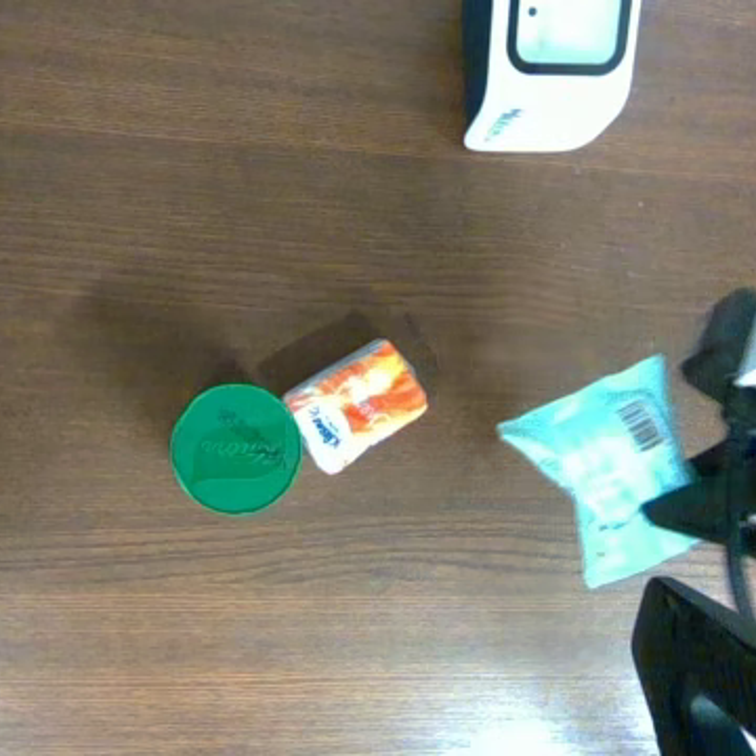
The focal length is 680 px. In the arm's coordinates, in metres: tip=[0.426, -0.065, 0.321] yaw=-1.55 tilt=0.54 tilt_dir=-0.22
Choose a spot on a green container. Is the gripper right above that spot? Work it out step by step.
Green container: pixel (234, 433)
Where the gripper would land: (233, 479)
Gap right in the image ≈ 0.000 m
Gap up in the image ≈ 0.023 m
Image right, in the arm's axes = (cos(yaw), sin(yaw)) = (cos(-1.55), sin(-1.55)) = (0.021, -1.000)
Image up, in the arm's axes = (-sin(yaw), cos(yaw)) = (1.000, 0.021)
Move = gap right × image right + gap up × image up = 0.000 × (0.021, -1.000) + 0.023 × (1.000, 0.021) = (0.023, 0.000) m
New position = tip + move = (0.426, -0.065) + (0.023, 0.000) = (0.449, -0.065) m
Distance to move = √(0.023² + 0.000²) = 0.023 m
Lined up (within 0.02 m)? 0.023 ≥ 0.02, so no
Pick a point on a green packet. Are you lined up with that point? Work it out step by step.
Green packet: pixel (599, 439)
Where the gripper would land: (233, 479)
Gap right in the image ≈ 0.179 m
Gap up in the image ≈ 0.020 m
Image right, in the arm's axes = (cos(yaw), sin(yaw)) = (cos(-1.55), sin(-1.55)) = (0.021, -1.000)
Image up, in the arm's axes = (-sin(yaw), cos(yaw)) = (1.000, 0.021)
Move = gap right × image right + gap up × image up = 0.179 × (0.021, -1.000) + 0.020 × (1.000, 0.021) = (0.024, -0.179) m
New position = tip + move = (0.426, -0.065) + (0.024, -0.179) = (0.450, -0.244) m
Distance to move = √(0.024² + (-0.179)²) = 0.181 m
Lined up (within 0.02 m)? 0.181 ≥ 0.02, so no
